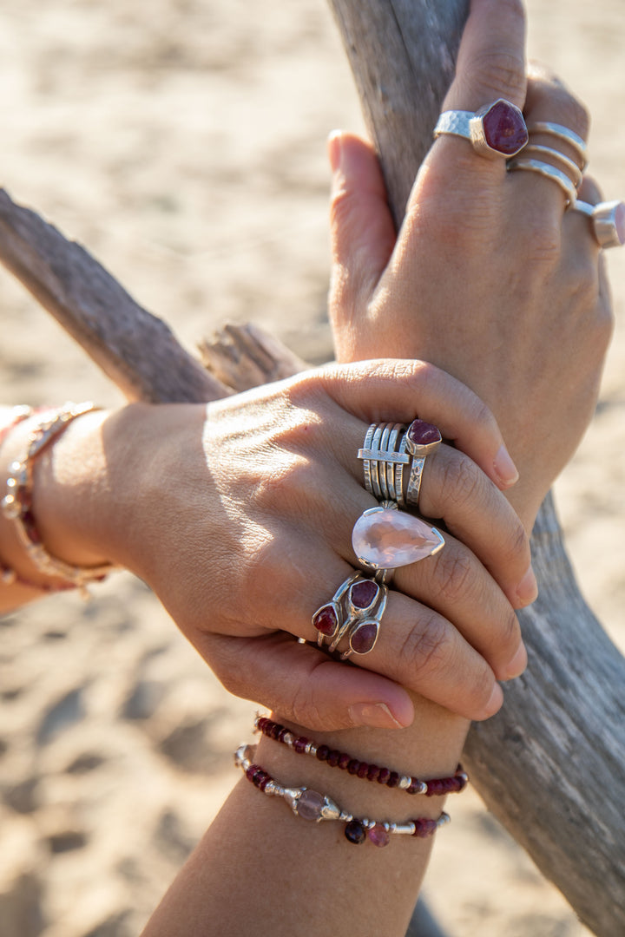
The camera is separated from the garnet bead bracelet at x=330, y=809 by 12.0 inches.
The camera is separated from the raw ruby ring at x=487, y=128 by 12.7 inches.
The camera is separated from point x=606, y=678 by 14.1 inches.
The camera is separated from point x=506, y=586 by 12.6 inches.
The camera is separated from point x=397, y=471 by 12.2 inches.
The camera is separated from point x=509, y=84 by 13.0 inches.
